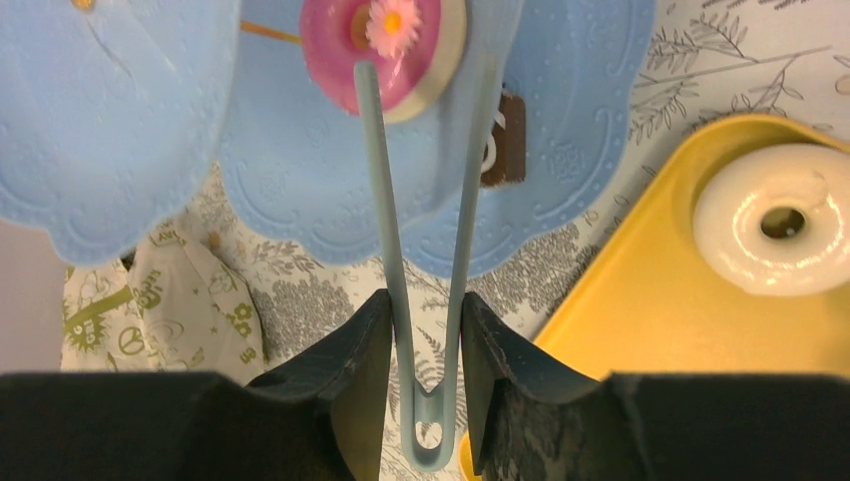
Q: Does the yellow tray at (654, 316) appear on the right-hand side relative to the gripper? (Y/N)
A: Y.
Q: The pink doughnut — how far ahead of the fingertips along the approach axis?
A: Approx. 0.064 m.
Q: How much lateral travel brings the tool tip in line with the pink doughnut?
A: 0.005 m to the left.
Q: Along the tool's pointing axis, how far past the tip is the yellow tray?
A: Approx. 0.047 m.
